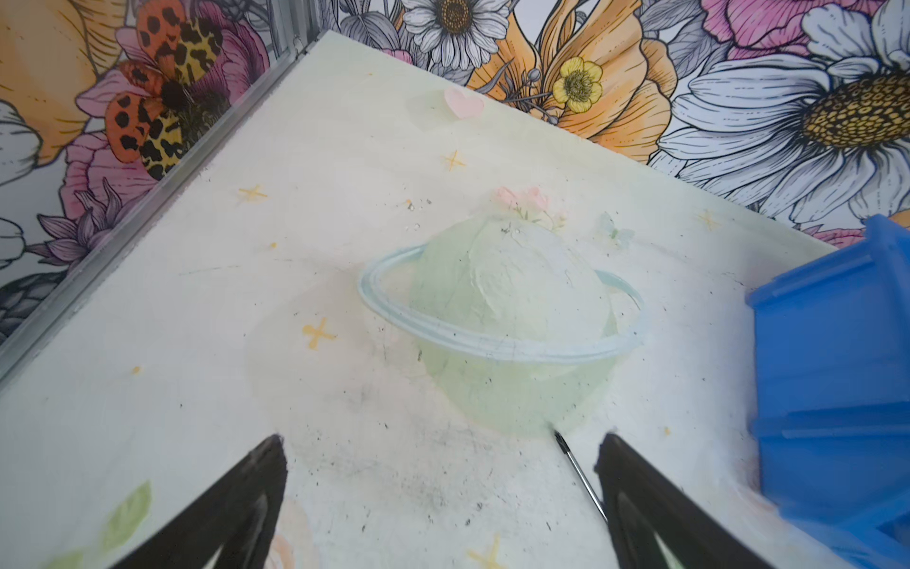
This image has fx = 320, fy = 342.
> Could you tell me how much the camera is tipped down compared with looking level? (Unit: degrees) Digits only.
61
